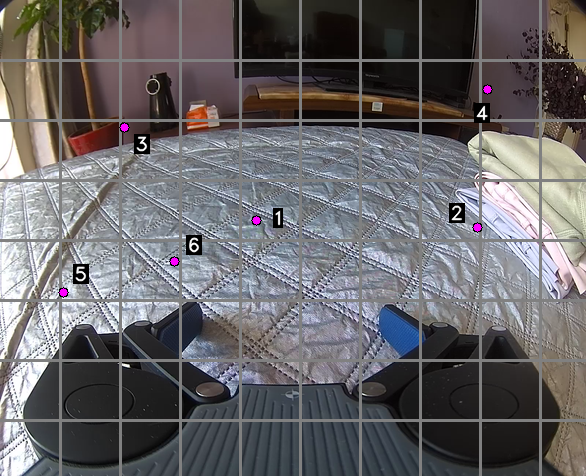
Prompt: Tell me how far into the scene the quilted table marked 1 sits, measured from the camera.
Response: 23.1 cm

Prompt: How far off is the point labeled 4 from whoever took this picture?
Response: 114.0 cm

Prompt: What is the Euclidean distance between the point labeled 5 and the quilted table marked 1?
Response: 17.7 cm

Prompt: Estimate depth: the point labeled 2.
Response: 23.2 cm

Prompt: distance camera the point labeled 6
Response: 18.9 cm

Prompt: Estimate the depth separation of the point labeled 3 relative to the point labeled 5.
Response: 94.8 cm

